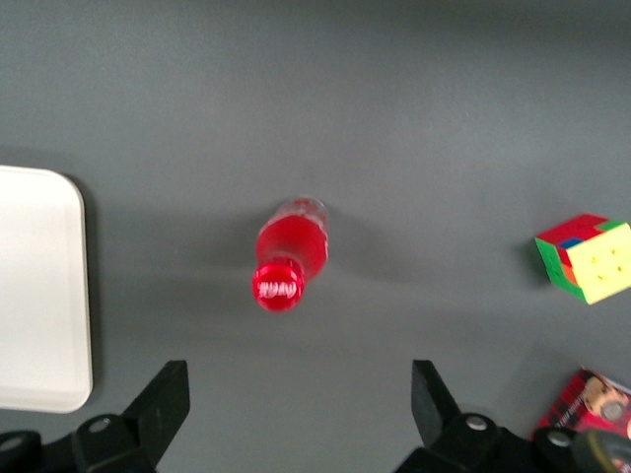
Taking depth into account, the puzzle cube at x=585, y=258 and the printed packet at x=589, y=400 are 16.8 centimeters apart.
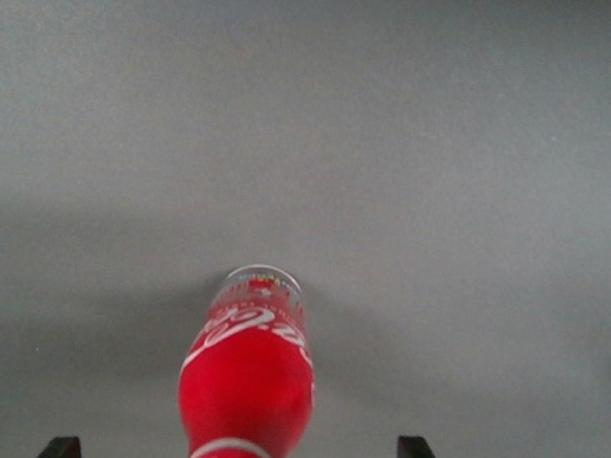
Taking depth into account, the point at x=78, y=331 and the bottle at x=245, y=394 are 17.8 centimeters apart.
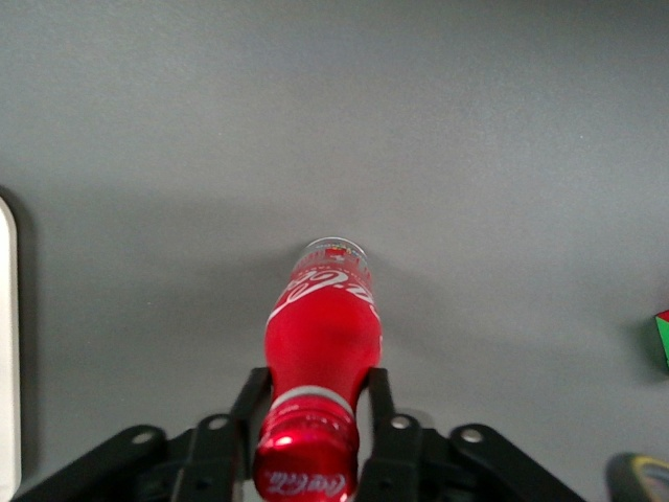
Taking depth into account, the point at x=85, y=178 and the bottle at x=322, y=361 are 22.8 centimeters apart.
